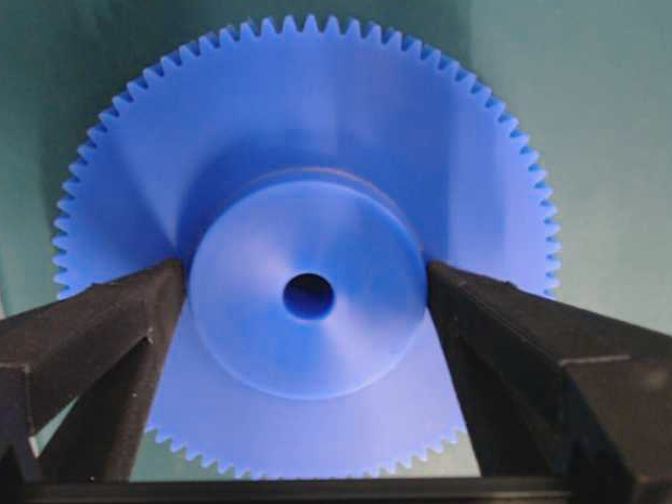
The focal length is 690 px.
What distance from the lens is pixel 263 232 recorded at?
0.162 metres

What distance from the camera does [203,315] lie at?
16.9cm

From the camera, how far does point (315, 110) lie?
16.2 cm

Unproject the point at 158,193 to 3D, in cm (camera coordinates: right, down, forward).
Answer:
(-4.3, -1.4, 16.7)

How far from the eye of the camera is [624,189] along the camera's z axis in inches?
7.27

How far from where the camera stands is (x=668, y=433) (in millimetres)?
83

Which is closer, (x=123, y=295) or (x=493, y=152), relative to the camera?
(x=123, y=295)

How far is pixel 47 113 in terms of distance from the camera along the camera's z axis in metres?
0.172

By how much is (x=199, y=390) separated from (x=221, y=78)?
8.1cm

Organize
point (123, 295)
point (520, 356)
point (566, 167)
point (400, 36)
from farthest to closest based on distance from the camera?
point (566, 167), point (400, 36), point (123, 295), point (520, 356)

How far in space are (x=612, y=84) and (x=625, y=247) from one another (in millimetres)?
45

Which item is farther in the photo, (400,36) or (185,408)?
(185,408)

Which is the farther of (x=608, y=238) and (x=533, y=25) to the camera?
(x=608, y=238)

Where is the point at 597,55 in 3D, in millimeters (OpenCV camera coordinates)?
(65, -49, 172)

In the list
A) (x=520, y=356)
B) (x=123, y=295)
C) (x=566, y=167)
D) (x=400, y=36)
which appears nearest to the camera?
(x=520, y=356)

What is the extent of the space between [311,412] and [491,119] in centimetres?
8.9

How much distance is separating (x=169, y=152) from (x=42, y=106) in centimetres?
3.7

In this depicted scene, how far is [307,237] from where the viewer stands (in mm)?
163

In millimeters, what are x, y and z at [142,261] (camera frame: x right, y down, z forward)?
(-49, 2, 173)

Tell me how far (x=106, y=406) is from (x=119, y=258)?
0.162 ft

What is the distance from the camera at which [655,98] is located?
6.93 inches

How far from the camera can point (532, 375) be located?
0.333 ft

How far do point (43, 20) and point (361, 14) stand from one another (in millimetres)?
76
